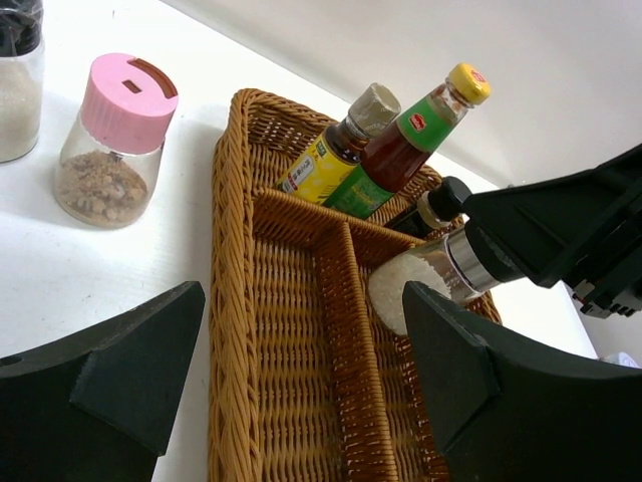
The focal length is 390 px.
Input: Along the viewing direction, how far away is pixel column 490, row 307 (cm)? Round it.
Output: 40
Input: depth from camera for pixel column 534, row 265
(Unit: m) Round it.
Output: 0.22
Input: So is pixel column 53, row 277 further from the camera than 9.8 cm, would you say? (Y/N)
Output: Y
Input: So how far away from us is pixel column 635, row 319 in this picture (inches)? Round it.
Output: 26
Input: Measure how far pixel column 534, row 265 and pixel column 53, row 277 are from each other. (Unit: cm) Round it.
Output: 29
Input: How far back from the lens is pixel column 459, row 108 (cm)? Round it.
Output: 29
